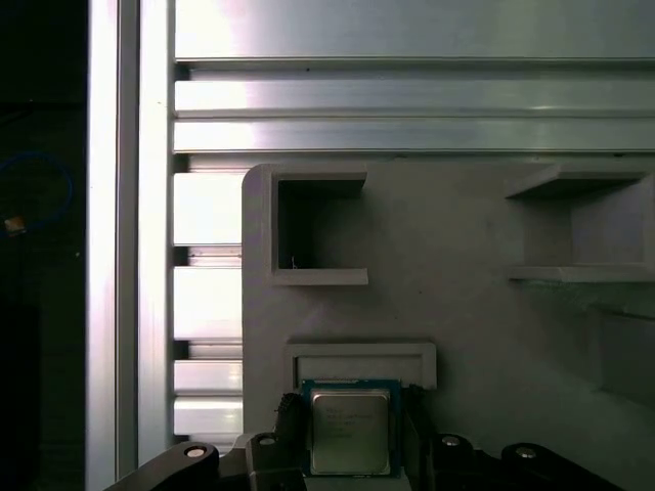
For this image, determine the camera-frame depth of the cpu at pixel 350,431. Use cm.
14.9
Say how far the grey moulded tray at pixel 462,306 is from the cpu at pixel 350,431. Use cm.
6.6
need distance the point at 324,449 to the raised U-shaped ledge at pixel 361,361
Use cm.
3.5
